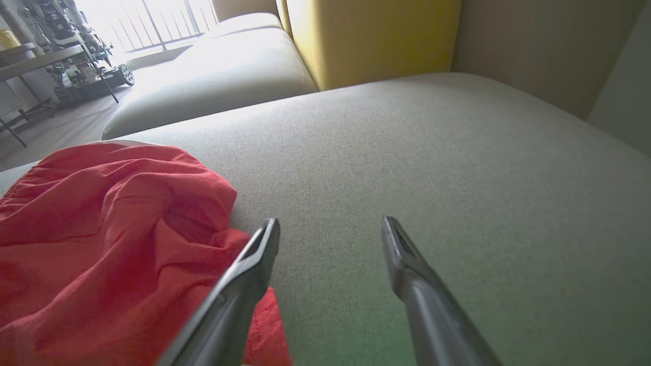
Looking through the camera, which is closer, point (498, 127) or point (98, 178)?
point (98, 178)

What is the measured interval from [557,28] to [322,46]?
422mm

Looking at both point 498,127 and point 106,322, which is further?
point 498,127

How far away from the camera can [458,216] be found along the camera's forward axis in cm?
19.0

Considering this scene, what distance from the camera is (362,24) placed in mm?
500

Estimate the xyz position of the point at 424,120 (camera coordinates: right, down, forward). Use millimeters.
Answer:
(119, -99, 301)

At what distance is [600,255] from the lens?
15.2 cm

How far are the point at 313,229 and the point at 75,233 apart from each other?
0.198m

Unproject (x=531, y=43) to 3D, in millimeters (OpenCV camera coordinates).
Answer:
(349, -271, 409)

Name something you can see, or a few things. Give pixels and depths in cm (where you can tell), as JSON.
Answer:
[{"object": "yellow cushion", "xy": [371, 35], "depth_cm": 51.1}, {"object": "garment", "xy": [101, 239]}]

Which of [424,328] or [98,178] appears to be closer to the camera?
[424,328]

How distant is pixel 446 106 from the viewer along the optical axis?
0.327 m

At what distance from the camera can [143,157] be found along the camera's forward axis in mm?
246

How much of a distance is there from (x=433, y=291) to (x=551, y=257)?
0.141 metres

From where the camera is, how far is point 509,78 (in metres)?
0.454

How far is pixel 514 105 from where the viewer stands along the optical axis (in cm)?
31.0

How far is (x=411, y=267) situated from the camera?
0.263 feet

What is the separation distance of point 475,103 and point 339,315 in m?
0.324
